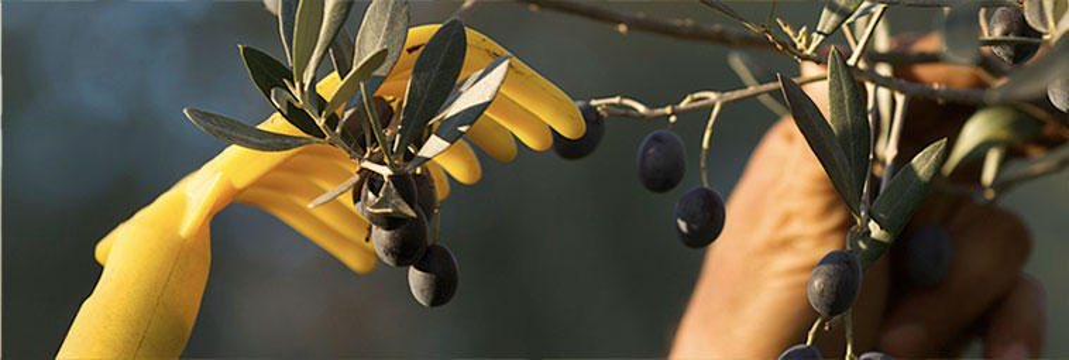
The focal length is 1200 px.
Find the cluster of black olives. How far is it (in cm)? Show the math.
Pixel: (408, 230)
Opposite edges: (374, 98), (439, 304)
Apparent size = sqrt((439 - 374)^2 + (304 - 98)^2) = 216 px
Actual size ≈ 7.0 cm
Distance = focal length * actual size / apparent size = 1200 * 7.0 / 216 = 38.9 cm
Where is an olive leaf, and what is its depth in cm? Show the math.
Pixel: (849, 119)
Opposite edges: (835, 50), (860, 195)
Apparent size = sqrt((860 - 835)^2 + (195 - 50)^2) = 147 px
Actual size ≈ 4.4 cm
Distance = focal length * actual size / apparent size = 1200 * 4.4 / 147 = 35.9 cm
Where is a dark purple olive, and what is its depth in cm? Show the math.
Pixel: (835, 283)
Opposite edges: (822, 314), (848, 253)
Apparent size = sqrt((848 - 822)^2 + (314 - 253)^2) = 66 px
Actual size ≈ 2.0 cm
Distance = focal length * actual size / apparent size = 1200 * 2.0 / 66 = 36.4 cm
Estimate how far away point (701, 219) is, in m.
0.446
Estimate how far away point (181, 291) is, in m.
0.437
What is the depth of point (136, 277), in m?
0.426
